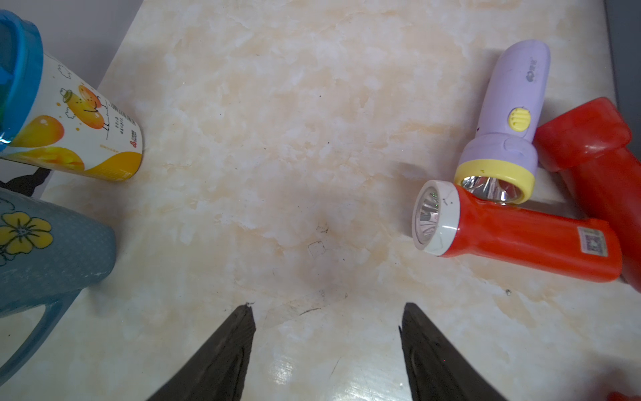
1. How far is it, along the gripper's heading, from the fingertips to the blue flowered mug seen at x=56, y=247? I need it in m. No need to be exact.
0.06 m.
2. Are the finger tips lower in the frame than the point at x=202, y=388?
No.
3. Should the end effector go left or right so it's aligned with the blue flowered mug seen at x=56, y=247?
Left.
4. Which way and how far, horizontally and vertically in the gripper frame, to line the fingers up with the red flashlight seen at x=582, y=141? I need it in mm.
171 mm to the right and 51 mm up.
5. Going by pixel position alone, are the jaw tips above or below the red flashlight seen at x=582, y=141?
Below.
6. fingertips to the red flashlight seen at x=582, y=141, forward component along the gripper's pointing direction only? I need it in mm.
83 mm.
